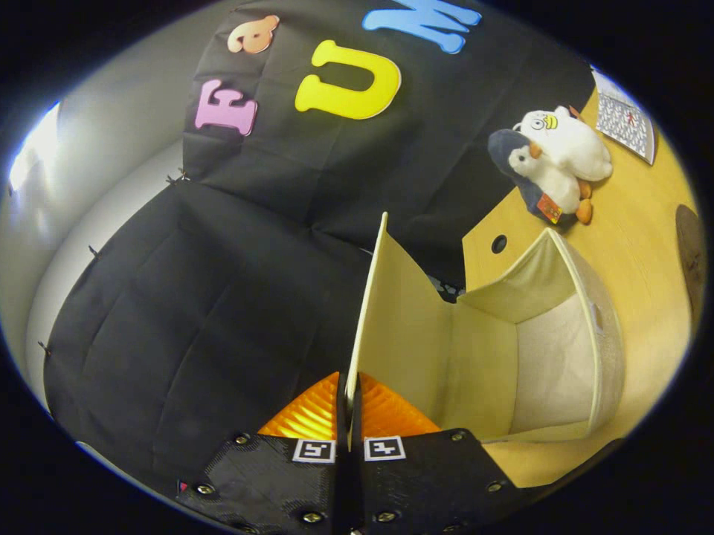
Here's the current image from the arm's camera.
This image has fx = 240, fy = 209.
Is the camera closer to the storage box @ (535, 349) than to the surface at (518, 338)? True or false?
True
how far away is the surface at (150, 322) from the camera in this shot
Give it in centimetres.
I'd estimate 57.4 cm.
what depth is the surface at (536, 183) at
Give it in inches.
Roughly 12.1 in.
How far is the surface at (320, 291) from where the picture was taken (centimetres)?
Maybe 85.1 cm.
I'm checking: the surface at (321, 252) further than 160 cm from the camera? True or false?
False
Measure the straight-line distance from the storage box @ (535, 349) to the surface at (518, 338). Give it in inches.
It comes to 1.8 in.
